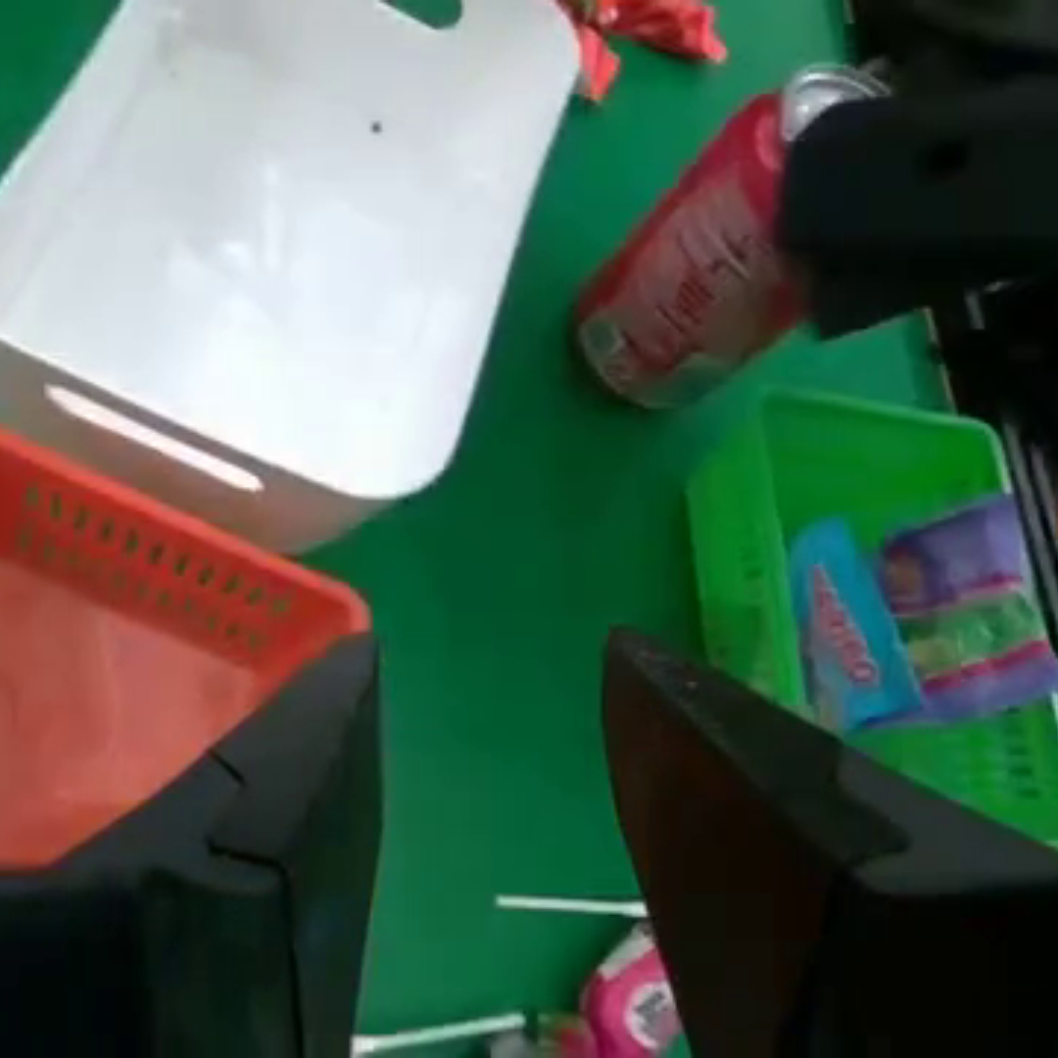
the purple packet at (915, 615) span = 0.068 meters
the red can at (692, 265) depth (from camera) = 0.303 meters
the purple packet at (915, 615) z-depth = 0.344 meters
